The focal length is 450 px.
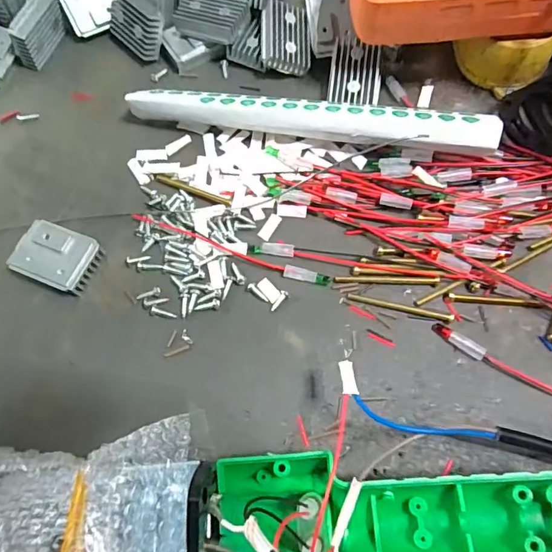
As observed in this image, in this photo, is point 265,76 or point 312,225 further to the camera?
point 265,76

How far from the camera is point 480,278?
250mm

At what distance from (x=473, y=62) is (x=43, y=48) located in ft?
0.993

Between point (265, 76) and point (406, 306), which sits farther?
point (265, 76)

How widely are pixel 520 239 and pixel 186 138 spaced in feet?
0.704

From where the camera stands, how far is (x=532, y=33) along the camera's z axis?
0.262 meters

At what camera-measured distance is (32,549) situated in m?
0.195

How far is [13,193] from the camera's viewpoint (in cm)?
29.5

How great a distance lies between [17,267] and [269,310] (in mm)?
147

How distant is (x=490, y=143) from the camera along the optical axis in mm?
252

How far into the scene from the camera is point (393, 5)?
243 mm

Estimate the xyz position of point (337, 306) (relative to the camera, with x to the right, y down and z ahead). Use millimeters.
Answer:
(34, 17, 250)

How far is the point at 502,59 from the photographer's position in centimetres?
27.5

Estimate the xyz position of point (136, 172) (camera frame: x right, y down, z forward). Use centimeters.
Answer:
(-8.9, -6.6, 28.9)

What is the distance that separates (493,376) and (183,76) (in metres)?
0.279

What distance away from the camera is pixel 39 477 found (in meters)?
0.207

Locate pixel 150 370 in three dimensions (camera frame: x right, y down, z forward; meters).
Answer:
(-0.067, 0.050, 0.244)

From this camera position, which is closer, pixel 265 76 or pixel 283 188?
pixel 283 188

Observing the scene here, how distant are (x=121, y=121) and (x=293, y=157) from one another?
0.414 ft

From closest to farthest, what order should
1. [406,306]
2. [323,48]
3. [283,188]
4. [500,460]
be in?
[500,460]
[406,306]
[283,188]
[323,48]

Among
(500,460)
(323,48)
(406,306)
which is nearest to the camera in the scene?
(500,460)

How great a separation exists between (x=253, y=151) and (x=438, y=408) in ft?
0.610

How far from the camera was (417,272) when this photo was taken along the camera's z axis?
0.253m
